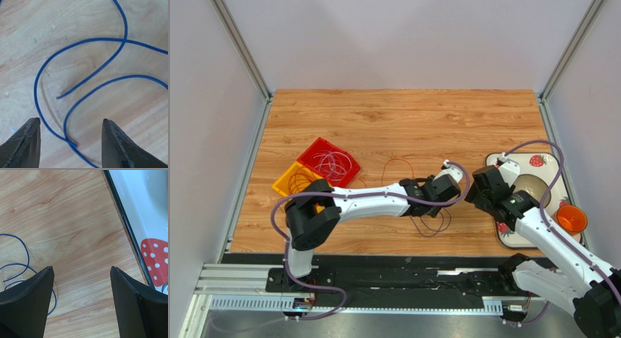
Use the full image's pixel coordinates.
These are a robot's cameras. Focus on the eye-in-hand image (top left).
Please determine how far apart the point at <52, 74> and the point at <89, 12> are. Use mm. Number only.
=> 47
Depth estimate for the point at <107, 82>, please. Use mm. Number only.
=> 194
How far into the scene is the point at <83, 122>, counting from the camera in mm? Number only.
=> 207
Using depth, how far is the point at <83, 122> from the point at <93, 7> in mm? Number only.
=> 75
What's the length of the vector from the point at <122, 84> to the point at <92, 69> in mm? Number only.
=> 22
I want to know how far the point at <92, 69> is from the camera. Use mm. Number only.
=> 200
